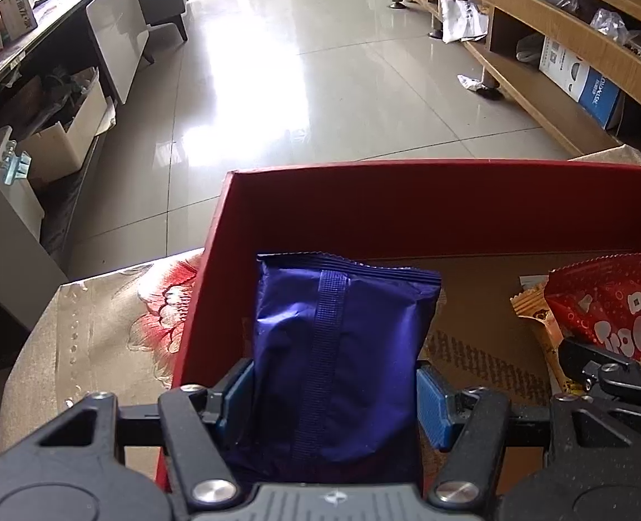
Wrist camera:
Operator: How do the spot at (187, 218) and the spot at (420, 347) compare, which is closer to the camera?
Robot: the spot at (420, 347)
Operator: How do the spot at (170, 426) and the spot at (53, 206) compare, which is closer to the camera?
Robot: the spot at (170, 426)
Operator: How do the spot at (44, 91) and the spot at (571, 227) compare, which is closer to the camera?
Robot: the spot at (571, 227)
